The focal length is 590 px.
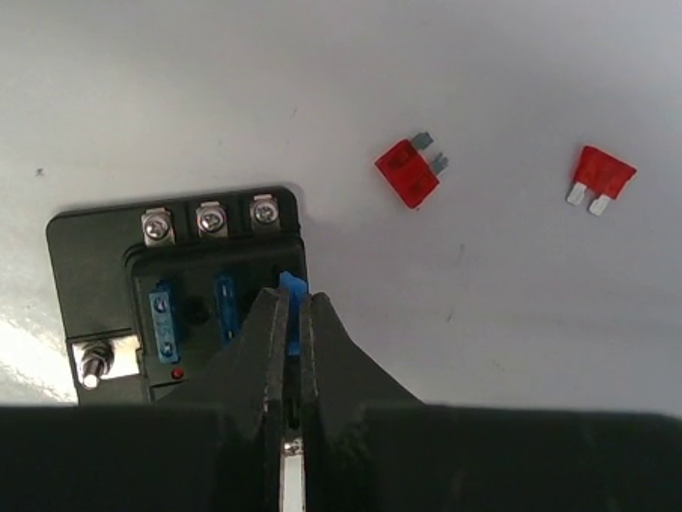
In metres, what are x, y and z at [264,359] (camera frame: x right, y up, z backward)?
(-0.013, -0.017, -0.096)

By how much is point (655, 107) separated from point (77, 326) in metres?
0.196

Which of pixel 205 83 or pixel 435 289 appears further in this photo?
pixel 435 289

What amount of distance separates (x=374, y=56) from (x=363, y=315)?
0.080 meters

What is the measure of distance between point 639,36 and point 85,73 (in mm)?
171

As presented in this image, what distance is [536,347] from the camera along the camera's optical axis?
0.687ft

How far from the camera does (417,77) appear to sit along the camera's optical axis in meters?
0.178

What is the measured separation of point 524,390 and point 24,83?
0.186 m

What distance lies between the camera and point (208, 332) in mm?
160

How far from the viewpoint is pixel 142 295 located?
156 mm

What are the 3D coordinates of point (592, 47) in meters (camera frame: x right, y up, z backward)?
(0.080, 0.066, -0.189)

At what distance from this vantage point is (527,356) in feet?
0.687

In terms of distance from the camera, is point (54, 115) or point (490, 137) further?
point (490, 137)

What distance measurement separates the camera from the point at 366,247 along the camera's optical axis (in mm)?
186

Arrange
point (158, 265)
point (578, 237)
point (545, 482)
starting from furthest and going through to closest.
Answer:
1. point (578, 237)
2. point (158, 265)
3. point (545, 482)

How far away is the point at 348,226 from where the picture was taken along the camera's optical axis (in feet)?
0.600

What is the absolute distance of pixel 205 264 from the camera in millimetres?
155

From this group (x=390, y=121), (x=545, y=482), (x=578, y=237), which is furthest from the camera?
(x=578, y=237)

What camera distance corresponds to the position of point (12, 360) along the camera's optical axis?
16.7 cm

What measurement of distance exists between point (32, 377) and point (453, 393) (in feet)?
0.440

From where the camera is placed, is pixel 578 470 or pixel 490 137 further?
pixel 490 137

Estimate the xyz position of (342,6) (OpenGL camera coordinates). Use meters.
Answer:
(0.000, 0.072, -0.167)

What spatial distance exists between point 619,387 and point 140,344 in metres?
0.170
